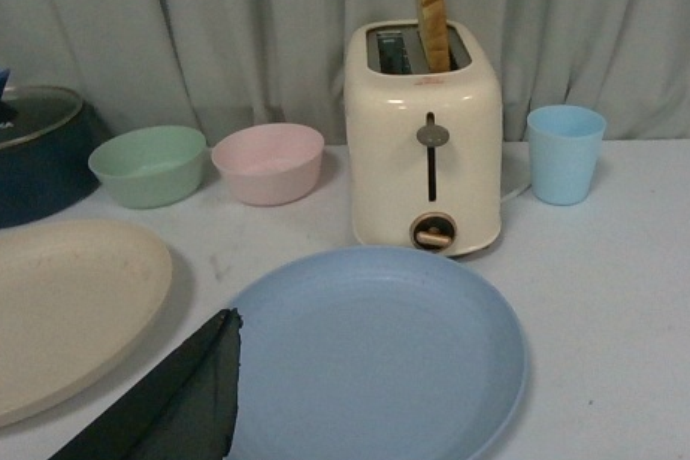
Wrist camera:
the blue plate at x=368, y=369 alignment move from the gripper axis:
3.9 centimetres left; 25.7 centimetres down.
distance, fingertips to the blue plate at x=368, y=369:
34.0 centimetres.
